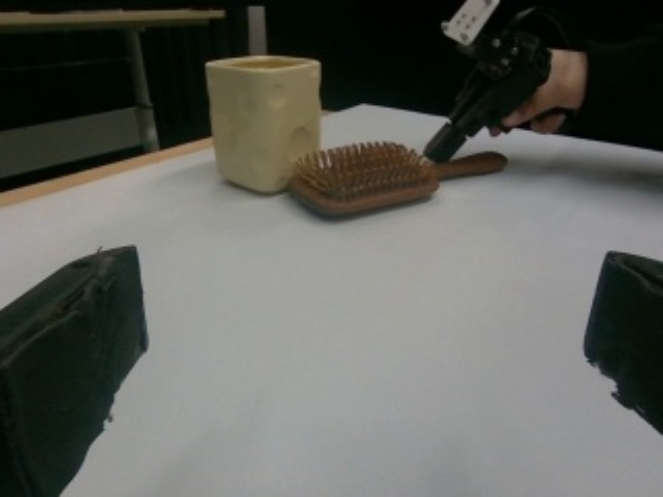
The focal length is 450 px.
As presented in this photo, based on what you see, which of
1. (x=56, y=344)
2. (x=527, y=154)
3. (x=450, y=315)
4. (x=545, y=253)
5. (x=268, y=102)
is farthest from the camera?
(x=527, y=154)

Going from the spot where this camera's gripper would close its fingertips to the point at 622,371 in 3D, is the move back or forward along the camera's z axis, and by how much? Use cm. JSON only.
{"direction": "back", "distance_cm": 3.1}

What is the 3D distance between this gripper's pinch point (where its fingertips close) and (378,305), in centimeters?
15.7

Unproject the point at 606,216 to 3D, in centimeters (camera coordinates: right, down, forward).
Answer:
(23.5, -2.8, 38.8)

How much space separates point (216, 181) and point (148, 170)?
0.271ft

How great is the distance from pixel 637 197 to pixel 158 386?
44.5 cm

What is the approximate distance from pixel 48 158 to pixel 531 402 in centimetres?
182.8

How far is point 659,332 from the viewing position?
0.241 ft

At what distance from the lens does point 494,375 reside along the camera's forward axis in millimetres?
218

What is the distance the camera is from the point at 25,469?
0.060 metres

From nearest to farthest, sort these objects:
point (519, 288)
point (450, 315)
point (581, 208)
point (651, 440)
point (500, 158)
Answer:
1. point (651, 440)
2. point (450, 315)
3. point (519, 288)
4. point (581, 208)
5. point (500, 158)

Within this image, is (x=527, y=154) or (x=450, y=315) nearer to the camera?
(x=450, y=315)

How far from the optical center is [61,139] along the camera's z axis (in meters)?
1.602

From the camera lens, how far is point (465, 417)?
0.195m

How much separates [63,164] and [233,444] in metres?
1.929

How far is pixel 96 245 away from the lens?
32.4 centimetres

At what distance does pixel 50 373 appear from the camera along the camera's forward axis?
0.208 ft

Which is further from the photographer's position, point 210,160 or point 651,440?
point 210,160

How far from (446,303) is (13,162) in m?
1.740

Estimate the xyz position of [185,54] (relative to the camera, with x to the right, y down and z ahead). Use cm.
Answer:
(-73.8, -97.8, 223.6)

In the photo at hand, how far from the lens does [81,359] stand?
0.071m

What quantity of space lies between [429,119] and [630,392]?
654 millimetres

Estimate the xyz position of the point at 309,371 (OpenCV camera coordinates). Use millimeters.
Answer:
(-11, 60, 217)

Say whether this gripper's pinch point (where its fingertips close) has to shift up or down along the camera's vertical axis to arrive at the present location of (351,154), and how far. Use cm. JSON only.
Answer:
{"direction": "up", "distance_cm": 8.9}

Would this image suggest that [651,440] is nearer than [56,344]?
No

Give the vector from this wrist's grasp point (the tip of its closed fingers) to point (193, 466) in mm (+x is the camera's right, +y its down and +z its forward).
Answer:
(-61, 77, 58)

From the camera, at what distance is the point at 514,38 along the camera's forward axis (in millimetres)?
389
